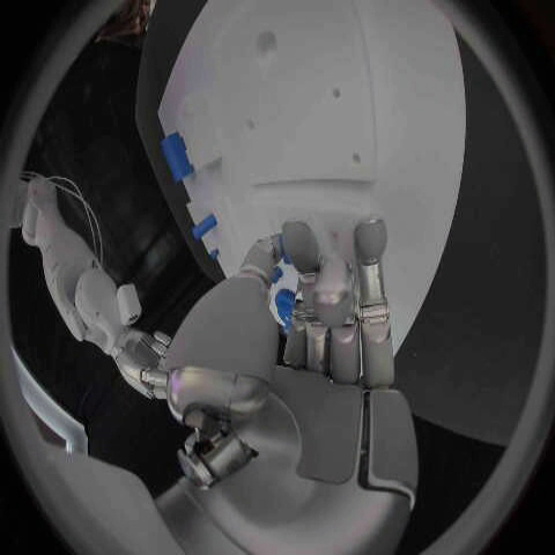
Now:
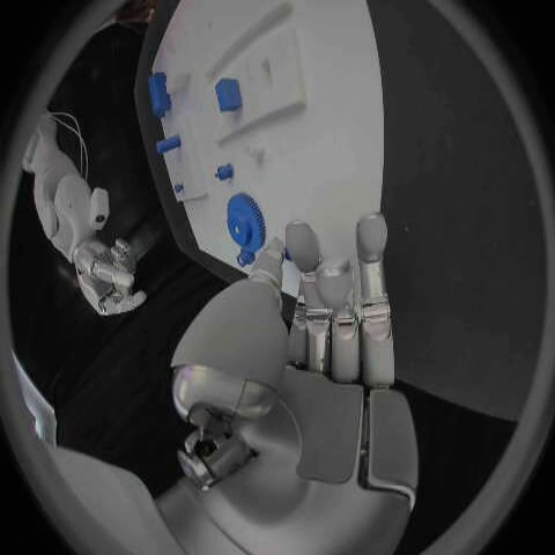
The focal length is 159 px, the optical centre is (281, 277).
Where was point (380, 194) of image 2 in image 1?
[409, 337]
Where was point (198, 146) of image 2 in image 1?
[238, 232]
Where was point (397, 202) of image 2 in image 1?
[419, 342]
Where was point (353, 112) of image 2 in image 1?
[406, 295]
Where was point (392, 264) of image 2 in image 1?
[408, 364]
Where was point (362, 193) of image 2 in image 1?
[397, 334]
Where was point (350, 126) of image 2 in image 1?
[401, 302]
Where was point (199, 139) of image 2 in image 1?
[240, 228]
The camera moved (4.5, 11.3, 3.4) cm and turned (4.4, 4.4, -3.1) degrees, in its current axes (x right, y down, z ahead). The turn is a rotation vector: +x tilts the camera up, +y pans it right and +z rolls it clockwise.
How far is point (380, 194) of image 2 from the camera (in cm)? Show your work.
Match in image 1: (409, 337)
Lens distortion: too large to triangulate
Depth by eye ≈ 9.6 cm
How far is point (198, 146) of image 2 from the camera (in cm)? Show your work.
Match in image 1: (238, 232)
Lens distortion: too large to triangulate
Depth by eye ≈ 17.8 cm
